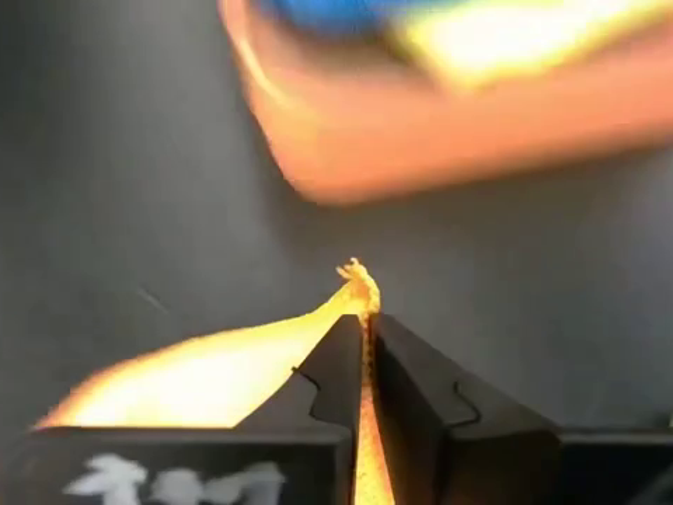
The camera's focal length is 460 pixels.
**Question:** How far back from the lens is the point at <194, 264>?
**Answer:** 14 cm

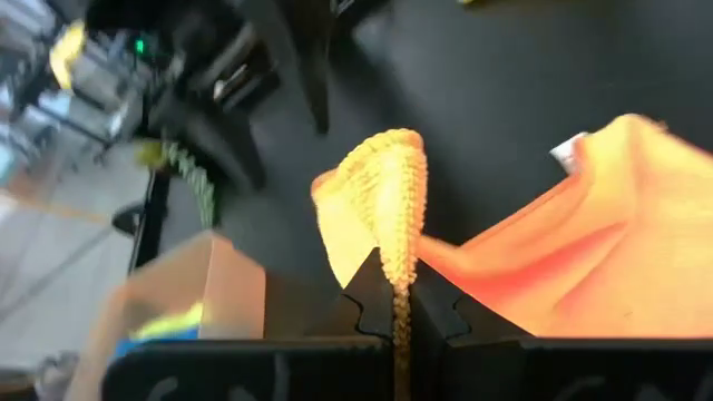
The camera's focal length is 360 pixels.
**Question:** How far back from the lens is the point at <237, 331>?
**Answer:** 29 cm

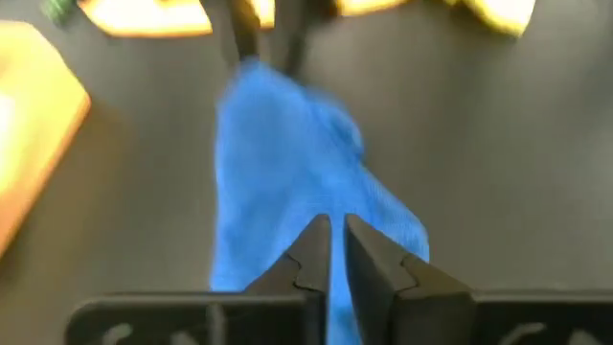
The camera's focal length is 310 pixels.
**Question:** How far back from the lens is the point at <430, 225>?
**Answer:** 22 cm

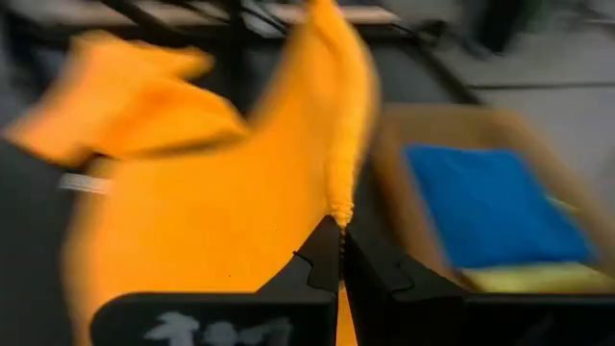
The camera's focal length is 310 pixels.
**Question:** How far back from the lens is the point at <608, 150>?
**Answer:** 187 cm

